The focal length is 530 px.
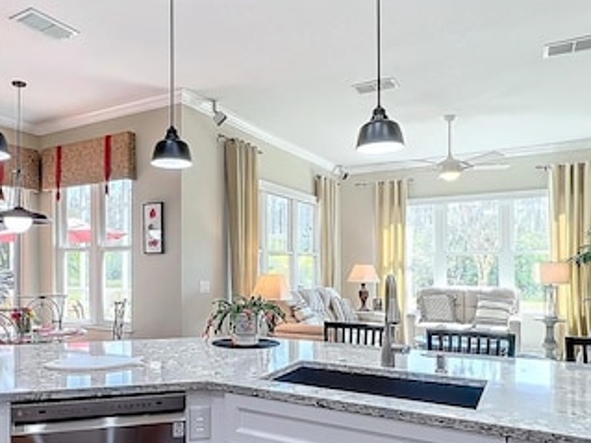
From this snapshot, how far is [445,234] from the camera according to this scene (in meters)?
8.61

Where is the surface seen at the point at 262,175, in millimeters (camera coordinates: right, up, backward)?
(-467, 566, -6803)

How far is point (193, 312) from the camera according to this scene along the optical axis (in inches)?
202

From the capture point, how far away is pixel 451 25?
156 inches

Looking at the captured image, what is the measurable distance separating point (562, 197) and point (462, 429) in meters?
6.98

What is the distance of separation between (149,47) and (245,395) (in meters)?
3.05

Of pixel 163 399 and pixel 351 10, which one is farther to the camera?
pixel 351 10

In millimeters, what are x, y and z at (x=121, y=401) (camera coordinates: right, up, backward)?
(-663, -681, -1875)

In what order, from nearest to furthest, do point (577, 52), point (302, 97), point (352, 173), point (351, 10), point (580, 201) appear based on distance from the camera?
point (351, 10) < point (577, 52) < point (302, 97) < point (580, 201) < point (352, 173)

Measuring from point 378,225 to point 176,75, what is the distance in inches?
195

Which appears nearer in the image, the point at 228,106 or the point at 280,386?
the point at 280,386

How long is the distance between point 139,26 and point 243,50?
849mm

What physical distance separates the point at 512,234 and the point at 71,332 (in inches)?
250

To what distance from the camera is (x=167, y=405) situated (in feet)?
6.36

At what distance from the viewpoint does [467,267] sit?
8412mm

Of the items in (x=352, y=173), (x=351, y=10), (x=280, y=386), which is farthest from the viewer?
(x=352, y=173)

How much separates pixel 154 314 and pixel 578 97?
4807 millimetres

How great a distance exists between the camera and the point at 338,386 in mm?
1995

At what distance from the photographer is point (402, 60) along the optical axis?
179 inches

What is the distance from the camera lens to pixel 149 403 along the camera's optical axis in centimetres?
191

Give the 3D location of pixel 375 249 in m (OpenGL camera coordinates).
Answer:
(1.25, -0.50, -8.87)

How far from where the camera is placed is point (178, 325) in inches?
196

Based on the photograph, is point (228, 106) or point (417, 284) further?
point (417, 284)
